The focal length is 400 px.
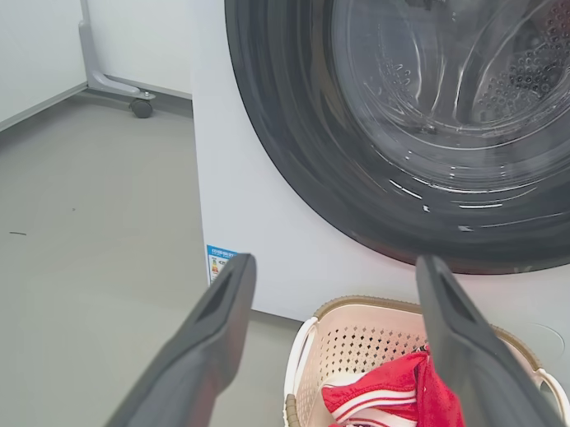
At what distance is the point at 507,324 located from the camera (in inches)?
19.13

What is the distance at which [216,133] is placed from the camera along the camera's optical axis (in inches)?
18.62

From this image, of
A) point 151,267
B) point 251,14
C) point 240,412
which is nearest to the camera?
point 251,14

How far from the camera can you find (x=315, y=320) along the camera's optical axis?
44.6 cm

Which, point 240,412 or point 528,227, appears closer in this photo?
point 528,227

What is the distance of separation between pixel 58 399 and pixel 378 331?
40.6 cm

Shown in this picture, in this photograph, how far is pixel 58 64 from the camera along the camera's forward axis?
3.538 ft

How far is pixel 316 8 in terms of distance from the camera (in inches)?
15.03

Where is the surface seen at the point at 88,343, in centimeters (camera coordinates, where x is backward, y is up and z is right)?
(-59.4, -18.4, -27.2)

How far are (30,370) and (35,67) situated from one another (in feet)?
2.493

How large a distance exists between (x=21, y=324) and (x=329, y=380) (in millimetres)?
448

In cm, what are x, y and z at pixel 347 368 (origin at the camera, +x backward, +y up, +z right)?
(-52.1, -20.9, 8.3)

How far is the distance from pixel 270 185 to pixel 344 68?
6.20 inches

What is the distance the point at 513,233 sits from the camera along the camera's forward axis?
383mm

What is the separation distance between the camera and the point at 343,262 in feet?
1.680

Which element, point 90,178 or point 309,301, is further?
point 90,178

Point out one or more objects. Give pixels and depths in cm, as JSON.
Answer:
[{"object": "clothes", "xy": [400, 422], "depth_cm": 40.7}, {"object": "washing machine door", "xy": [516, 85], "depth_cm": 37.2}]

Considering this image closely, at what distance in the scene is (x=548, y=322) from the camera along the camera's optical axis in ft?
1.538
